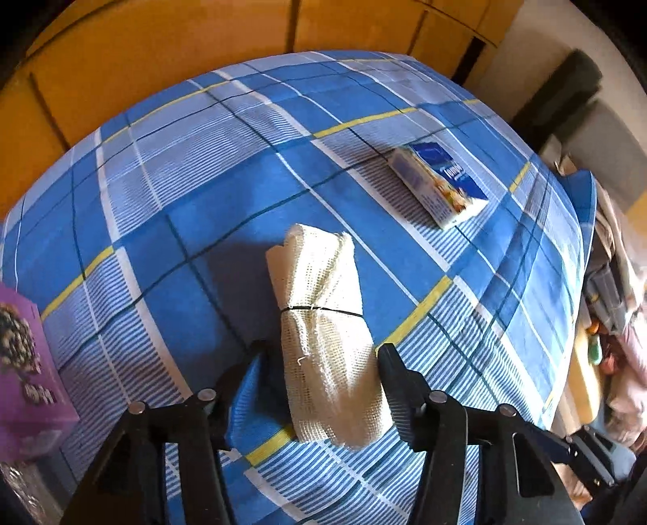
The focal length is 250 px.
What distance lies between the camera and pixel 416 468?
0.104m

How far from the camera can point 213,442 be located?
5.8 centimetres

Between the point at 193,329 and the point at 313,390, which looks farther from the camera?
the point at 193,329

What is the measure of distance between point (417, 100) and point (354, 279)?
0.997 feet

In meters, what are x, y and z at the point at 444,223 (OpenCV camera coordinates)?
(0.090, -0.043, 0.163)

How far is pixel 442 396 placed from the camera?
0.073 meters

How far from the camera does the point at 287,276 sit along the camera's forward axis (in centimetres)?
10.8

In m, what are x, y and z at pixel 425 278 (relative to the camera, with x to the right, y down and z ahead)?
(0.067, -0.003, 0.151)

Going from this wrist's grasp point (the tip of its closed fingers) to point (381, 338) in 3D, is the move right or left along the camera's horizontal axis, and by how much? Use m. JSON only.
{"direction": "right", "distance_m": 0.033}

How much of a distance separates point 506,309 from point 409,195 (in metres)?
0.119

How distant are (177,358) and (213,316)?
0.032m

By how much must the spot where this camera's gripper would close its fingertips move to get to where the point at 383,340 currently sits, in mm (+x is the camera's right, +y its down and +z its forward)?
(34, -3, 1)

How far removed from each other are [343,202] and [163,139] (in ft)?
0.576

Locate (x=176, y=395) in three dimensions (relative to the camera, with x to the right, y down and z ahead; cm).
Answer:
(-7.6, 6.0, 10.4)

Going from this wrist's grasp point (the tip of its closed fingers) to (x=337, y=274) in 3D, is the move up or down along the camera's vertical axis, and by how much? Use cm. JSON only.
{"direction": "up", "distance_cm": 3.8}

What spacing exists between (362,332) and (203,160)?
168mm

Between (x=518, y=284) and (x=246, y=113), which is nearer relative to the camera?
(x=518, y=284)

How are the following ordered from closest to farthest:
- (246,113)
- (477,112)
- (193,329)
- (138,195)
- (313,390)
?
(313,390), (193,329), (138,195), (246,113), (477,112)

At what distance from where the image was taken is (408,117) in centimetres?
22.8

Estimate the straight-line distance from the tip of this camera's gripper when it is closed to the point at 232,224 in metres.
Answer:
0.090

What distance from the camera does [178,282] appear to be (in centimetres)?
12.7

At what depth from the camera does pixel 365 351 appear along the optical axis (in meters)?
0.105

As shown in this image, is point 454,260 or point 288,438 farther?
point 454,260

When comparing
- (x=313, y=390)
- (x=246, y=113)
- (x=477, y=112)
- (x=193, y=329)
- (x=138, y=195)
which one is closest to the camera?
(x=313, y=390)

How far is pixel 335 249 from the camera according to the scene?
0.118m

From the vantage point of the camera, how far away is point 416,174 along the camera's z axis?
164 mm

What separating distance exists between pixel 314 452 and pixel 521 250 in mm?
238
